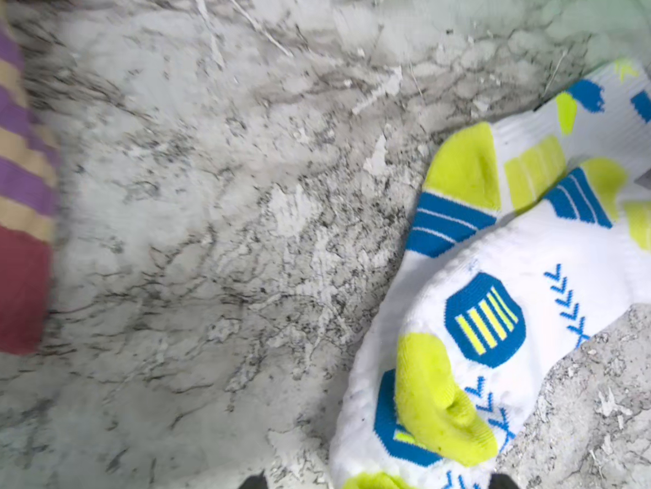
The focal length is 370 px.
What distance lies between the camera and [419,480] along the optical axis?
162 mm

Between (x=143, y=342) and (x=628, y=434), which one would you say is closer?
(x=143, y=342)

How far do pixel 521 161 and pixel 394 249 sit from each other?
0.348ft

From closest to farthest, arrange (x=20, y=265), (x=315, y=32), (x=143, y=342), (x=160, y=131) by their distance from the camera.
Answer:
1. (x=20, y=265)
2. (x=143, y=342)
3. (x=160, y=131)
4. (x=315, y=32)

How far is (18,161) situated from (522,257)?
9.04 inches

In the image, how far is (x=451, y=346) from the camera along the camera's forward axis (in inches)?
6.90

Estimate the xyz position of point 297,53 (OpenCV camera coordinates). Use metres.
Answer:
(-0.014, -0.103, 0.233)

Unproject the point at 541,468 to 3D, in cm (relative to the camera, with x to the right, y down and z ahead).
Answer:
(12.8, 12.3, 19.3)

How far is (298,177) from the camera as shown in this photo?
8.38 inches

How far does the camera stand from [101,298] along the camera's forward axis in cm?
18.0

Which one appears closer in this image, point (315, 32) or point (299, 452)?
point (299, 452)

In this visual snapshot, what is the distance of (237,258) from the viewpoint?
0.642ft

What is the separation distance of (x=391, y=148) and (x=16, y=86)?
16.8 centimetres

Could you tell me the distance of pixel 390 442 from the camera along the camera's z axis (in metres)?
0.164

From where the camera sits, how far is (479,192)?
22.1 centimetres

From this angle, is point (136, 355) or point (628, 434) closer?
point (136, 355)

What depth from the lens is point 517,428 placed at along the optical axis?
0.582ft

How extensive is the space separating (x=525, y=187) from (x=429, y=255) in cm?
8.7

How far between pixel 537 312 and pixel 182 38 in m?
0.241

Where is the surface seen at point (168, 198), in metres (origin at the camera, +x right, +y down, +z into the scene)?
(-0.075, -0.020, 0.197)

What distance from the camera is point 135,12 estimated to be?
219mm

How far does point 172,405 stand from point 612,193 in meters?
0.286

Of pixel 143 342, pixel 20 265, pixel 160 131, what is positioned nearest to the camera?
pixel 20 265
